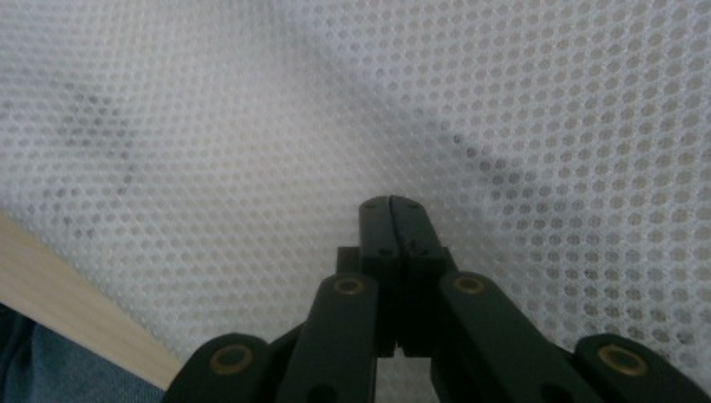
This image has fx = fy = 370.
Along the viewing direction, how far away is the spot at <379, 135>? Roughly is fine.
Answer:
I'd say 14 cm.
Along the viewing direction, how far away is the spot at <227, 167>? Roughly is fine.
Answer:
I'd say 14 cm.
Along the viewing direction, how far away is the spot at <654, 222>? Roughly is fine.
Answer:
I'd say 12 cm.
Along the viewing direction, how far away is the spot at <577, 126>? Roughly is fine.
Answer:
I'd say 12 cm.
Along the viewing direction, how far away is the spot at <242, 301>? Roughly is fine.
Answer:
I'd say 12 cm.
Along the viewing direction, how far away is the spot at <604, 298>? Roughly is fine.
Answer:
I'd say 10 cm.
